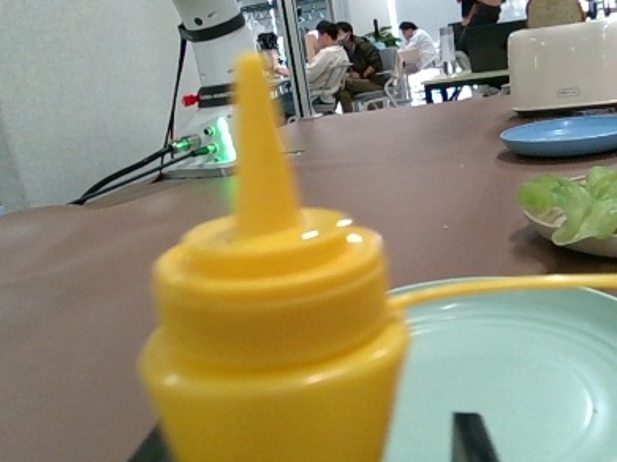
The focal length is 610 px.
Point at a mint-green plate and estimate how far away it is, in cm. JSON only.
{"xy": [573, 377], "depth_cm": 30.5}
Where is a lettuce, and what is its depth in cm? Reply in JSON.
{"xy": [597, 203], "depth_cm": 46.7}
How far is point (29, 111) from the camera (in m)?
1.057
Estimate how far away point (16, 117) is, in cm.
103.2
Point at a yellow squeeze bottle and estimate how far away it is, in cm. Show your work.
Location: (271, 363)
Edge pixels: (158, 311), (406, 347)
Span in the image = √((406 − 158)² + (347 − 311)²) = 251 px
Actual span ≈ 4.0 cm
Distance from the camera = focal length × actual span / span in the image = 610 × 4.0 / 251 = 9.7 cm
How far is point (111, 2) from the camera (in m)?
1.263
